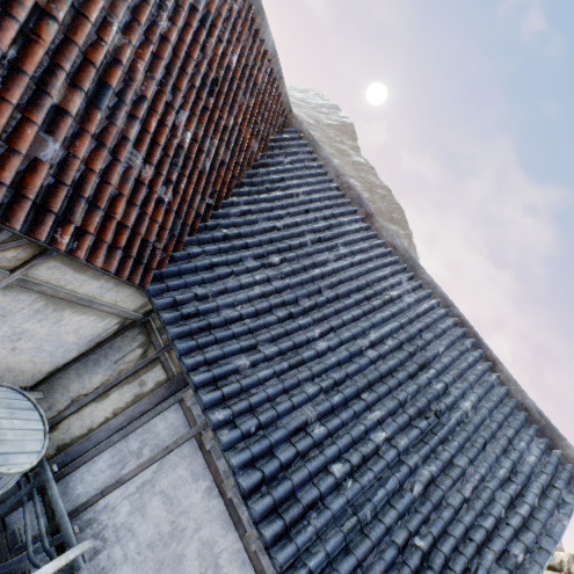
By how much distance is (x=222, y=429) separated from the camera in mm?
3480

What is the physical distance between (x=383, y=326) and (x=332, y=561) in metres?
2.61

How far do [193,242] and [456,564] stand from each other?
13.8 ft

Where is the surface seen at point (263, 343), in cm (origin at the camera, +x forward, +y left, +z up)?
(412, 24, -60)

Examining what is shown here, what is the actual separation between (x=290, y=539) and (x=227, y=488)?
3.54ft

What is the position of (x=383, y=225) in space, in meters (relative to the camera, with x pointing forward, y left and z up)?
(6.11, -1.64, 1.06)

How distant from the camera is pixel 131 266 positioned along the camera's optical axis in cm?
368

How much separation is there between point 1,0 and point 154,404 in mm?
3830

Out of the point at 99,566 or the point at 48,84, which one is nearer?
the point at 48,84

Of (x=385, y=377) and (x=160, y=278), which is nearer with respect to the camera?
(x=160, y=278)

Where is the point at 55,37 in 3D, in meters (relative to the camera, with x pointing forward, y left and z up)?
(2.46, 1.54, 1.67)

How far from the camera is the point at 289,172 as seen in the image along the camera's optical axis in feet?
20.2

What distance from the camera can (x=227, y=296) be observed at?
4296mm

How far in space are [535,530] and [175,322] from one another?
4398 mm

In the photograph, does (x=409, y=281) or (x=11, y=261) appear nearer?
(x=11, y=261)

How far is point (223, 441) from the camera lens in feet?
11.1

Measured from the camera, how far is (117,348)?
4852mm

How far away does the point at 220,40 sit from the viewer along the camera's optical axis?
4312 mm

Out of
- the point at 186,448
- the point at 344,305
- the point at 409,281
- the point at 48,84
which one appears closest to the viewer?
the point at 48,84

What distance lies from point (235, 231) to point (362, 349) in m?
2.21

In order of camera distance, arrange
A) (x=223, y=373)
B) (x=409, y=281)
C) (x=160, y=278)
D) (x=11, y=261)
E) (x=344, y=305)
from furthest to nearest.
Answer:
(x=409, y=281) > (x=344, y=305) > (x=160, y=278) > (x=223, y=373) > (x=11, y=261)

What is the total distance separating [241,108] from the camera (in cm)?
516

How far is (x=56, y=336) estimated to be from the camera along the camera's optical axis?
4.15 metres
